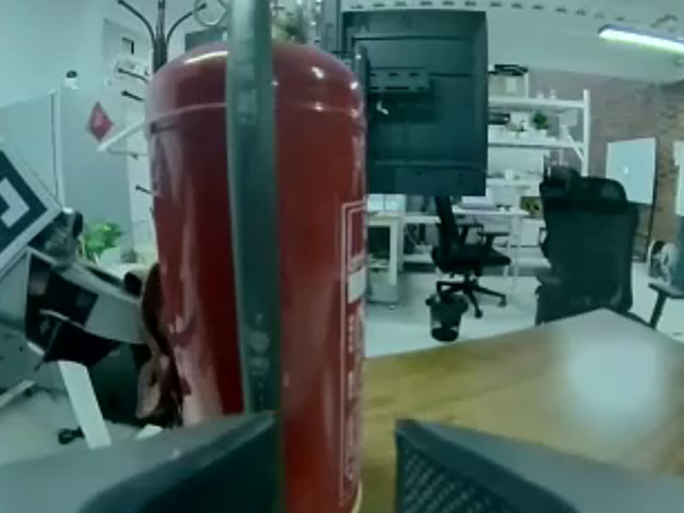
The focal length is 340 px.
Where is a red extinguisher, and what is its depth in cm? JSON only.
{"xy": [252, 121], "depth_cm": 9.7}
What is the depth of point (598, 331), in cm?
64.2
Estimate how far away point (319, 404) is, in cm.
17.6
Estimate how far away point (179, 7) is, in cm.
241.1
